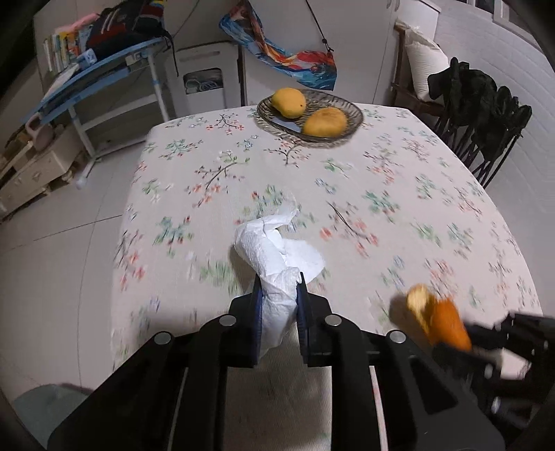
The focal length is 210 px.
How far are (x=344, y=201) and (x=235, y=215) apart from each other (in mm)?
102

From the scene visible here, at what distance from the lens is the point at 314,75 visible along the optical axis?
0.85 metres

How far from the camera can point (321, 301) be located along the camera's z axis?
0.306ft

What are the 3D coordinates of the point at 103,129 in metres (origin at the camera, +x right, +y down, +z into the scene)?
(-1.138, -0.631, 0.957)

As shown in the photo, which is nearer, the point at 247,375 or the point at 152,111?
the point at 247,375

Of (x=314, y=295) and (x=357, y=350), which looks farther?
(x=314, y=295)

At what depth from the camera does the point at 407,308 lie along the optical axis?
0.12 metres

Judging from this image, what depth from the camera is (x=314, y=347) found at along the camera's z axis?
0.220 feet

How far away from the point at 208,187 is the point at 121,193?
899 mm

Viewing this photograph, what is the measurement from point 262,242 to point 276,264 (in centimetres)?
1.7

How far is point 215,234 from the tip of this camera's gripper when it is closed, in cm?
7.0

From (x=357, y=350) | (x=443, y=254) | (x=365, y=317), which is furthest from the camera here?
(x=443, y=254)

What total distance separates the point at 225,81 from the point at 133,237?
1007mm

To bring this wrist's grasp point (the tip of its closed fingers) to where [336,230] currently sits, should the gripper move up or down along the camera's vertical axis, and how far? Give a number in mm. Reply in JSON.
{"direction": "up", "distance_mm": 31}

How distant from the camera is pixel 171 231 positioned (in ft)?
0.56

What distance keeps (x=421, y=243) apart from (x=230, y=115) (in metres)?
0.30

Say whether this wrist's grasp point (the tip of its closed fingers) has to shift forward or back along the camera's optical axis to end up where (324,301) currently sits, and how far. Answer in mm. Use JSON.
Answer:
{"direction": "back", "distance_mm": 37}

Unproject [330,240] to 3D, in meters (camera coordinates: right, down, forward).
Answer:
(0.044, 0.012, 0.171)

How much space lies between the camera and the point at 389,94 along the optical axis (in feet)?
3.42

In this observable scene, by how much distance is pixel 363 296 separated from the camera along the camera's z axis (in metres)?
0.14

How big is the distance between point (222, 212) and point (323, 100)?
25.3 cm

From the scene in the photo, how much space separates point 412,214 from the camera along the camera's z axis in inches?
7.42

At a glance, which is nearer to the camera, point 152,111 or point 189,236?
point 189,236

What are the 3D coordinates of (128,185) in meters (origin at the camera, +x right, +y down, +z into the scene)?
(-0.705, -0.191, 0.830)

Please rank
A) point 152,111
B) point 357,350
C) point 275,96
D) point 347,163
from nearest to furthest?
point 357,350
point 347,163
point 275,96
point 152,111

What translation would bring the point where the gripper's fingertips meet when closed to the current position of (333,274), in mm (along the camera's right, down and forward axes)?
(43, 2, 23)

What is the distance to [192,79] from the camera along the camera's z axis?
808 mm
